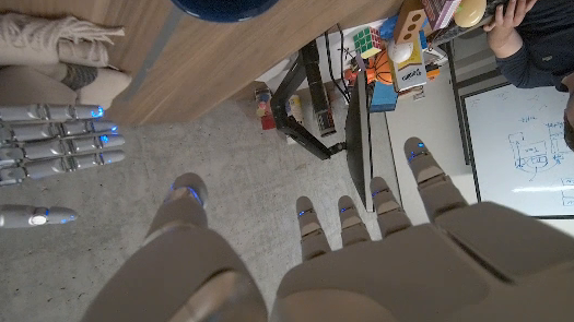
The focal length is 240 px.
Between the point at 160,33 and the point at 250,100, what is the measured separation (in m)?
0.737

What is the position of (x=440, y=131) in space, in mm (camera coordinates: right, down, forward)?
(1234, -215, 1878)

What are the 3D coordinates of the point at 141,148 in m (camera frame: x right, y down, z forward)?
(-0.450, -0.031, 0.800)

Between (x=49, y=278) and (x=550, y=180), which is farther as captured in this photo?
(x=550, y=180)

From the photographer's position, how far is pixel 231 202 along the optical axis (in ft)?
3.187

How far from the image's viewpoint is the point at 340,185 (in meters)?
1.519

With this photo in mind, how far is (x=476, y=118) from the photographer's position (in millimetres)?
1483

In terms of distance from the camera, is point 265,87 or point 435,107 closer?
point 265,87

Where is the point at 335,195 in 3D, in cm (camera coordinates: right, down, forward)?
(30.1, 20.1, 146.3)

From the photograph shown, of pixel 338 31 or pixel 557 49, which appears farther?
pixel 557 49

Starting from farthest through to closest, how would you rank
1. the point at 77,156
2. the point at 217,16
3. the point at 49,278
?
the point at 49,278, the point at 77,156, the point at 217,16

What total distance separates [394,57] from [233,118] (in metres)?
0.639

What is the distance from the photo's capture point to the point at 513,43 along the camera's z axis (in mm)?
931

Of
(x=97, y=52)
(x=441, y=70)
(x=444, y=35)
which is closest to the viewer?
(x=97, y=52)

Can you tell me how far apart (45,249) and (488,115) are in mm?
2061

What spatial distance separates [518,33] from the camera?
3.200 ft

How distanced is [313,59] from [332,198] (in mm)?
978

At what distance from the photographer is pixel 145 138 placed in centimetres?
81.4

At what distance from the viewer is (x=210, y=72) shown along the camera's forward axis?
555mm

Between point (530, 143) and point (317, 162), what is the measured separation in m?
1.250

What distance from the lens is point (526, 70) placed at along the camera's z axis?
1.010 meters

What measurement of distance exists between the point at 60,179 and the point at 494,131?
2.029 metres

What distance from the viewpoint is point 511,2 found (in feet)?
2.205
